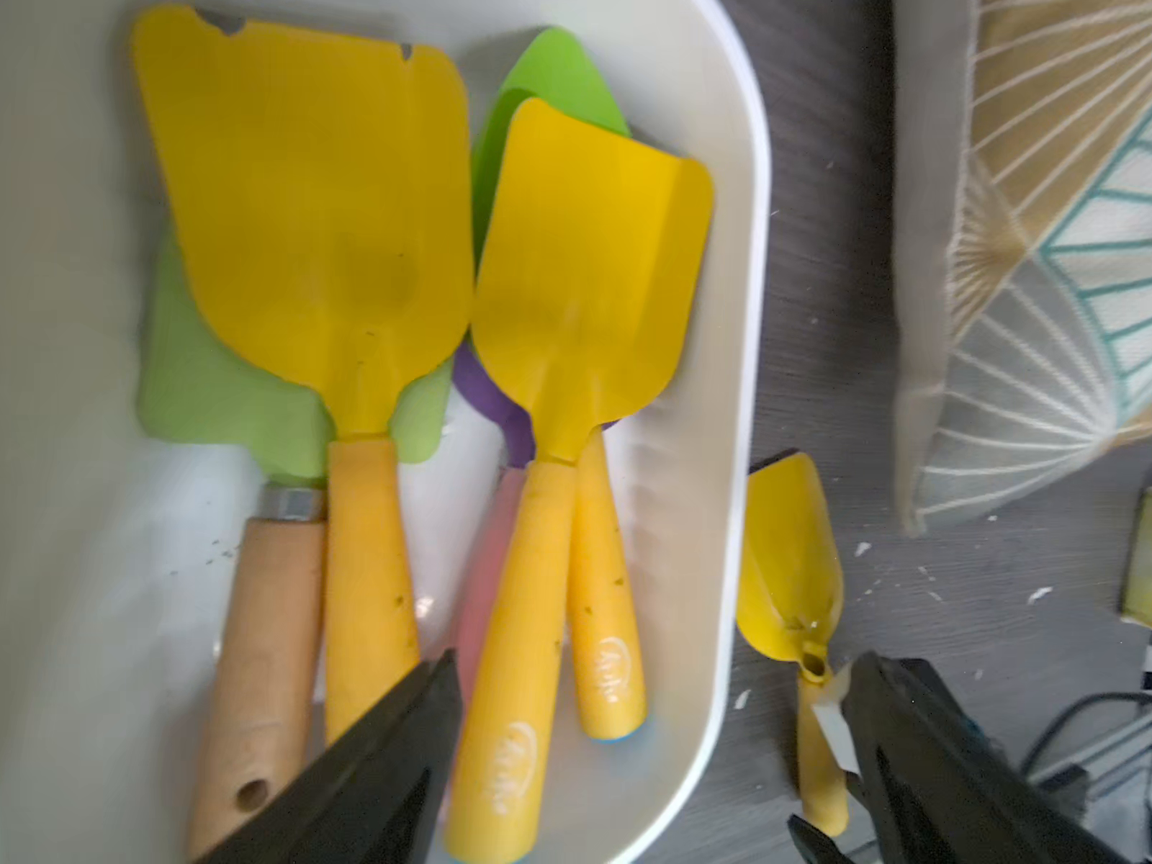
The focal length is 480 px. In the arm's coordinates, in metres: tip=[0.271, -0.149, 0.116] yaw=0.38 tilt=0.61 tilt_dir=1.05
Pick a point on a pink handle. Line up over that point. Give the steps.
Pink handle: pixel (491, 544)
Spot straight below the gripper: (554, 581)
Offset right in the image: about -0.013 m
Offset up in the image: about 0.005 m
Image right, in the arm's axes = (cos(yaw), sin(yaw)) = (cos(0.38), sin(0.38)) = (0.929, 0.371)
Image up, in the arm's axes = (-sin(yaw), cos(yaw)) = (-0.371, 0.929)
Move = offset right * image right + offset up * image up = -0.013 * (0.929, 0.371) + 0.005 * (-0.371, 0.929) = (-0.014, 0.000) m
Goal = tip + move = (0.271, -0.149) + (-0.014, 0.000) = (0.257, -0.149) m
Distance to move = sqrt((-0.014)^2 + 0.000^2) = 0.014 m
Lined up before the move (within 0.02 m)? 0.014 < 0.02, so yes
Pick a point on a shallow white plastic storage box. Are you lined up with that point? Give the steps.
Shallow white plastic storage box: pixel (93, 520)
Spot straight below the gripper: (554, 581)
Offset right in the image: about -0.109 m
Offset up in the image: about 0.024 m
Image right, in the arm's axes = (cos(yaw), sin(yaw)) = (cos(0.38), sin(0.38)) = (0.929, 0.371)
Image up, in the arm's axes = (-sin(yaw), cos(yaw)) = (-0.371, 0.929)
Move = offset right * image right + offset up * image up = -0.109 * (0.929, 0.371) + 0.024 * (-0.371, 0.929) = (-0.110, -0.018) m
Goal = tip + move = (0.271, -0.149) + (-0.110, -0.018) = (0.161, -0.167) m
Distance to move = sqrt((-0.110)^2 + (-0.018)^2) = 0.111 m
Lined up (within 0.02 m)? 0.111 >= 0.02, so no
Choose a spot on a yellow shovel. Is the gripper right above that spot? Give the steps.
Yellow shovel: pixel (309, 133)
Spot straight below the gripper: (554, 581)
Offset right in the image: about -0.055 m
Offset up in the image: about 0.115 m
Image right, in the arm's axes = (cos(yaw), sin(yaw)) = (cos(0.38), sin(0.38)) = (0.929, 0.371)
Image up, in the arm's axes = (-sin(yaw), cos(yaw)) = (-0.371, 0.929)
Move = offset right * image right + offset up * image up = -0.055 * (0.929, 0.371) + 0.115 * (-0.371, 0.929) = (-0.094, 0.086) m
Goal = tip + move = (0.271, -0.149) + (-0.094, 0.086) = (0.177, -0.063) m
Distance to move = sqrt((-0.094)^2 + 0.086^2) = 0.127 m
Lined up (within 0.02 m)? 0.127 >= 0.02, so no
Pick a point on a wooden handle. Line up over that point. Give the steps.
Wooden handle: pixel (266, 673)
Spot straight below the gripper: (554, 581)
Offset right in the image: about -0.072 m
Offset up in the image: about -0.014 m
Image right, in the arm's axes = (cos(yaw), sin(yaw)) = (cos(0.38), sin(0.38)) = (0.929, 0.371)
Image up, in the arm's axes = (-sin(yaw), cos(yaw)) = (-0.371, 0.929)
Move = offset right * image right + offset up * image up = -0.072 * (0.929, 0.371) + (-0.014) * (-0.371, 0.929) = (-0.062, -0.040) m
Goal = tip + move = (0.271, -0.149) + (-0.062, -0.040) = (0.209, -0.189) m
Distance to move = sqrt((-0.062)^2 + (-0.040)^2) = 0.074 m
Lined up before the move (within 0.02 m)? 0.074 >= 0.02, so no
